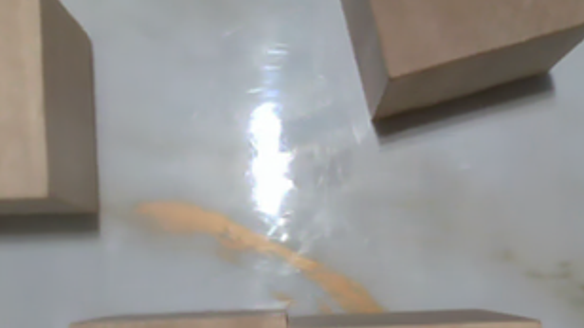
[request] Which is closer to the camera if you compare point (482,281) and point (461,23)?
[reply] point (461,23)
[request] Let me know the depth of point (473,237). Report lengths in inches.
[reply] 11.2
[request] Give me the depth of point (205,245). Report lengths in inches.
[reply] 11.2
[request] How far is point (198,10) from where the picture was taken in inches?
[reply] 11.6
